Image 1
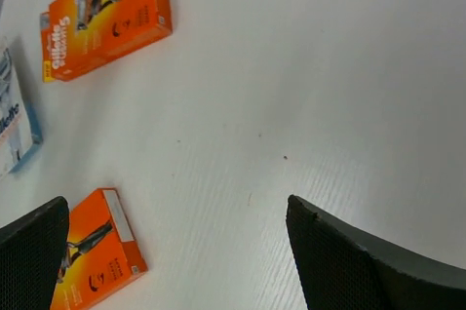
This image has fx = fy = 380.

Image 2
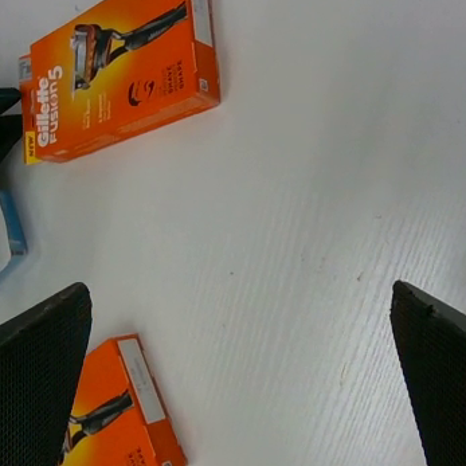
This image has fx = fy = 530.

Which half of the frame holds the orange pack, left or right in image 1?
left
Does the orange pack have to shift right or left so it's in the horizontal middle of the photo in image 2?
right
